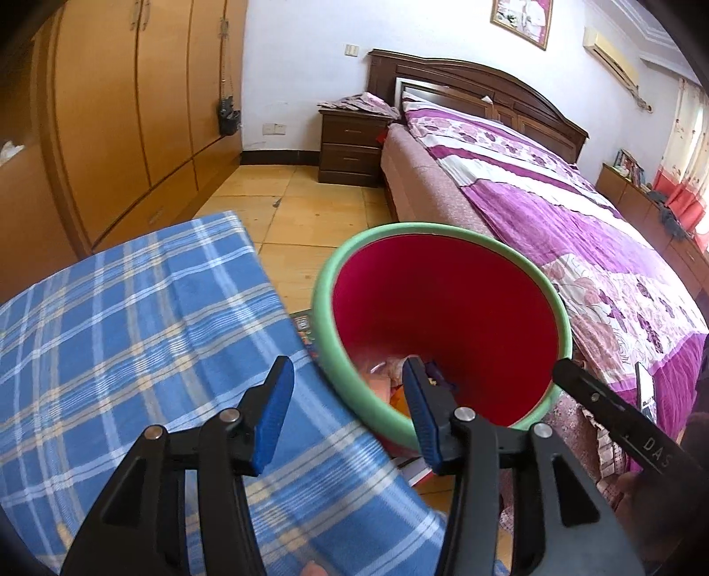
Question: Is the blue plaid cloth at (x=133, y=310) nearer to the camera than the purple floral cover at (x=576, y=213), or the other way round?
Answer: The blue plaid cloth

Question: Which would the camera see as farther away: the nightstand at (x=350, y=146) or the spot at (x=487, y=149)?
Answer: The nightstand at (x=350, y=146)

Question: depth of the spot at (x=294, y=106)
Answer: 5.3 ft

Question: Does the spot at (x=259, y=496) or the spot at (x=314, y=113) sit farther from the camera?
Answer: The spot at (x=314, y=113)

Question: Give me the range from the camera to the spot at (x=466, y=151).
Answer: 3.5 ft

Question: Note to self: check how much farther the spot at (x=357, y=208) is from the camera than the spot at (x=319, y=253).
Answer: 1.1 ft

